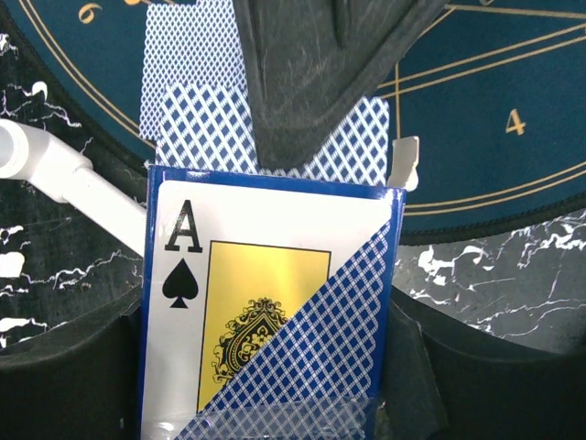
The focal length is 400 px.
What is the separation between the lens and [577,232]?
25.3cm

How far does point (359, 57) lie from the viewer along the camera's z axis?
0.302ft

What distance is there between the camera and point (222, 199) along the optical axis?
100mm

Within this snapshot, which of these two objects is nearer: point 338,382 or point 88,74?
point 338,382

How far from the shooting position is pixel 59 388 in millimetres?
58

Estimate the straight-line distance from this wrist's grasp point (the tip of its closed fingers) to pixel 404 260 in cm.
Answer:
13.6

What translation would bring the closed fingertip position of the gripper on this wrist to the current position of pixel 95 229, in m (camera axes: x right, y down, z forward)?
(-0.125, -0.014, 0.116)

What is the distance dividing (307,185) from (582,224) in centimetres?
23.2

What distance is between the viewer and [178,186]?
0.10 m

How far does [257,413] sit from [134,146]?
209 mm

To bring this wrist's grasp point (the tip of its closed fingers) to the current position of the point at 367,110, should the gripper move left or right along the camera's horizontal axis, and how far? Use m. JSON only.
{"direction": "right", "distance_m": 0.030}

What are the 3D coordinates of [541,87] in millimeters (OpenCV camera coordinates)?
(150, -80, 248)

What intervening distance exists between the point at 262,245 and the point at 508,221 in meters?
0.21

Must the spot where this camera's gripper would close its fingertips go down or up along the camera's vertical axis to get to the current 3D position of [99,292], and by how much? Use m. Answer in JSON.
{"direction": "down", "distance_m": 0.030}

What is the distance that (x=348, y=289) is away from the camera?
103 millimetres

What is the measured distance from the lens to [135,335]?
3.73 inches

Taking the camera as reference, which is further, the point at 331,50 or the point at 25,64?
the point at 25,64

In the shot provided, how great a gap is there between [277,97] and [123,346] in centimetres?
6.8

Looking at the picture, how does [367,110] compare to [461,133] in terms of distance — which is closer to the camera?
[367,110]

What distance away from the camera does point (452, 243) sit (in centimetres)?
25.6

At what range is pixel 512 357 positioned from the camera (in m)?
0.07

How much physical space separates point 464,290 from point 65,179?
0.850 ft

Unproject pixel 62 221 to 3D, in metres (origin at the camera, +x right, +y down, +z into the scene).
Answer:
(-0.160, 0.001, 0.266)

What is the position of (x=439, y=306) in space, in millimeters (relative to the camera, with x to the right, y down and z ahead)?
(93, 55, 258)
